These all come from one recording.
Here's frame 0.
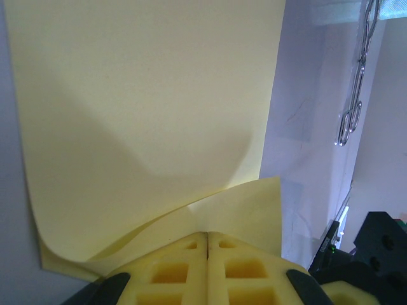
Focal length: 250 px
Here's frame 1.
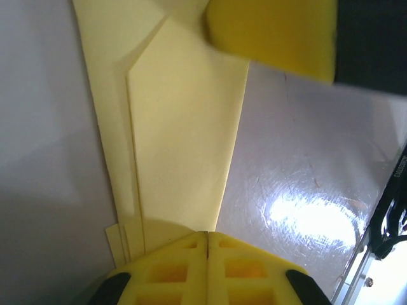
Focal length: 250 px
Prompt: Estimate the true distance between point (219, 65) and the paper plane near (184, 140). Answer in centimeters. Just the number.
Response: 2.9

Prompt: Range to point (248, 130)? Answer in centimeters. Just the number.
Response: 10.4

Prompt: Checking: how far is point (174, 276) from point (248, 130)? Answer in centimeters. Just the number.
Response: 6.2

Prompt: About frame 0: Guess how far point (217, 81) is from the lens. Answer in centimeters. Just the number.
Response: 8.6

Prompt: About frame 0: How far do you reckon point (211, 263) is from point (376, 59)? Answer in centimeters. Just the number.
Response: 58.6

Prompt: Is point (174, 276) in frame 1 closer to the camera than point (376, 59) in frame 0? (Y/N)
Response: Y.

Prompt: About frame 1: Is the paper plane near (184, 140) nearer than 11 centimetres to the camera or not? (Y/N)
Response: Y.

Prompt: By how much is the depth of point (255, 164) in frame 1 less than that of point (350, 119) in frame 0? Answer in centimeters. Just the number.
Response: 22.4

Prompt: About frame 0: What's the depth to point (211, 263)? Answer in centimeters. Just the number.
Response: 6.9

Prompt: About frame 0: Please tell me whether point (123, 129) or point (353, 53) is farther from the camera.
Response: point (353, 53)

